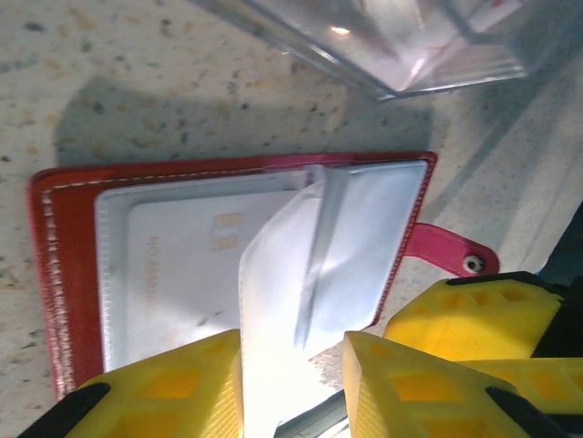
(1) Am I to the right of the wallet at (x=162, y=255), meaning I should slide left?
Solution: Yes.
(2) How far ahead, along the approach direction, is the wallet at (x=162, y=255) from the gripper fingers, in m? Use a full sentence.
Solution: The forward distance from the fingertips along the tool axis to the wallet at (x=162, y=255) is 0.009 meters.
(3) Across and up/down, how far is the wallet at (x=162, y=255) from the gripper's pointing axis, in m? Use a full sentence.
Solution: The sideways and vertical offset from the gripper's axis to the wallet at (x=162, y=255) is 0.035 meters to the left and 0.023 meters up.
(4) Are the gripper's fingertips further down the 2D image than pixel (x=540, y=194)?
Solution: Yes.
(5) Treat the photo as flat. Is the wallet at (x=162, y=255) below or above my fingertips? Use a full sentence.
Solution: In the photo, the wallet at (x=162, y=255) is above the fingertips.
